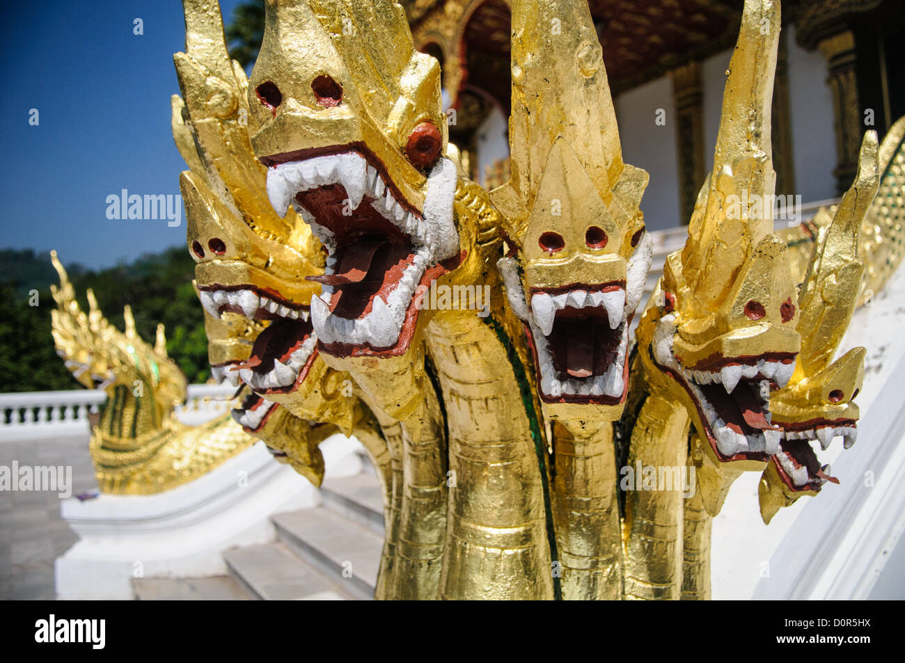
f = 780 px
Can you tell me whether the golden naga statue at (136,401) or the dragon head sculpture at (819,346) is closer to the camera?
the dragon head sculpture
